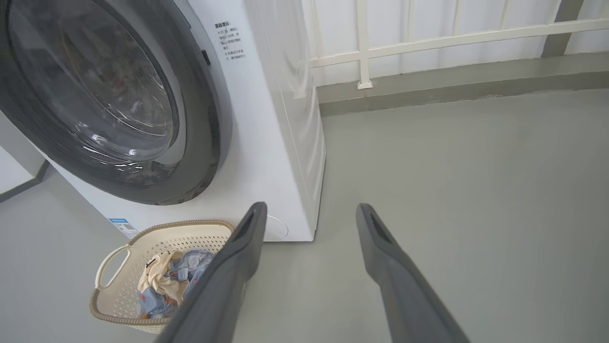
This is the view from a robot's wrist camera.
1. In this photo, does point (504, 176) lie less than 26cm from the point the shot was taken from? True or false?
False
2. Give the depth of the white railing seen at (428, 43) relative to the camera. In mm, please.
956mm
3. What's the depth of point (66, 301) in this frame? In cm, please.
57.7cm
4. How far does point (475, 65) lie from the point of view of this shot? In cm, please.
105.2cm
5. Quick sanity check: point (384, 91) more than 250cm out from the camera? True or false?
False
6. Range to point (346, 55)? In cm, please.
101.1cm
